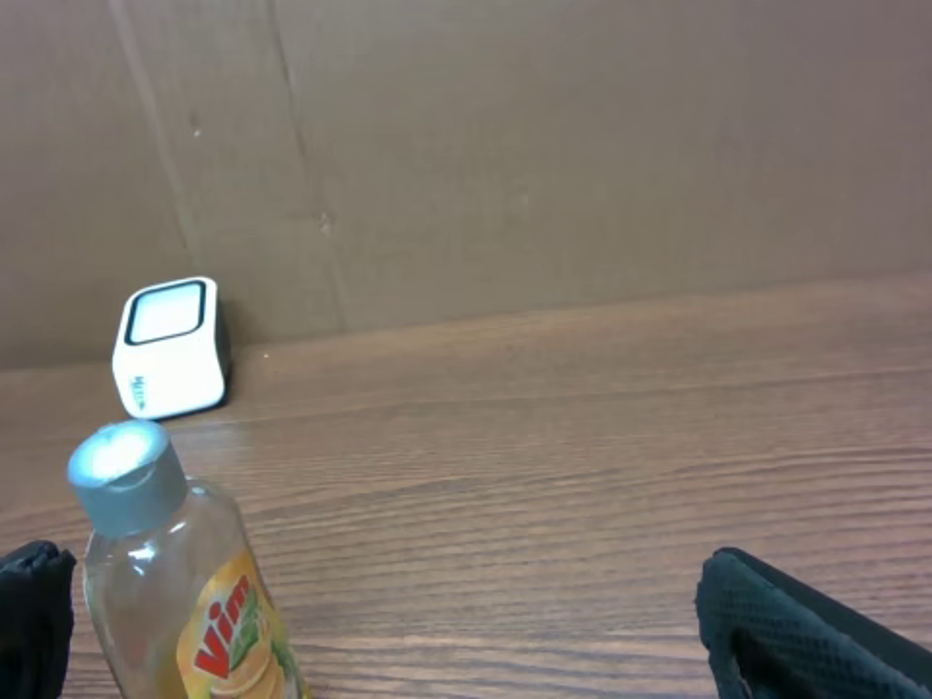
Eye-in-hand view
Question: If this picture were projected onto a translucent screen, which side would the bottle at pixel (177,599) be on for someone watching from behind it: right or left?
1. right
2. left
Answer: 1. right

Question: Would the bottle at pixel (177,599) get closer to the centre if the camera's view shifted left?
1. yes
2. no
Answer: 1. yes

